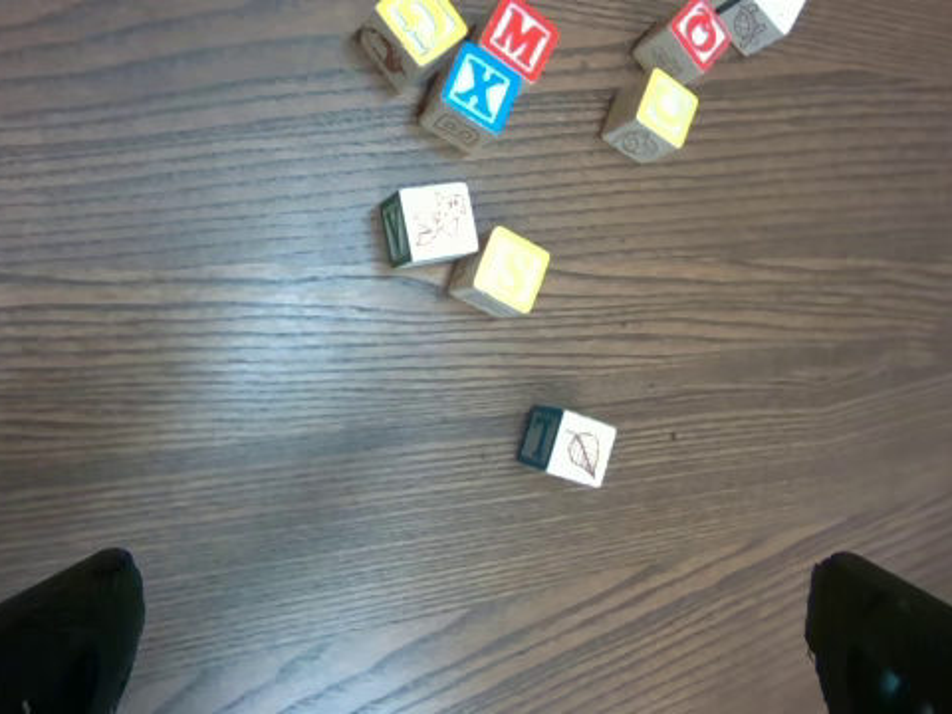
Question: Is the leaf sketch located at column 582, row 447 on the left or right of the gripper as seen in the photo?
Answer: Right

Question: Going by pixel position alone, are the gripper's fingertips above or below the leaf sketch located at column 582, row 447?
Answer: Below

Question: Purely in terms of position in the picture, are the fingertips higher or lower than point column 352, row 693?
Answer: Higher

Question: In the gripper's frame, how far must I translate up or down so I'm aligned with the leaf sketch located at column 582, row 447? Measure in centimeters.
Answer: Down by 9.4 cm

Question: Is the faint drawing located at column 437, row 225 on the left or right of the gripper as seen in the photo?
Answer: Left

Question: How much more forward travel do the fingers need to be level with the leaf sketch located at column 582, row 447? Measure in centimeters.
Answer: 17.6 cm

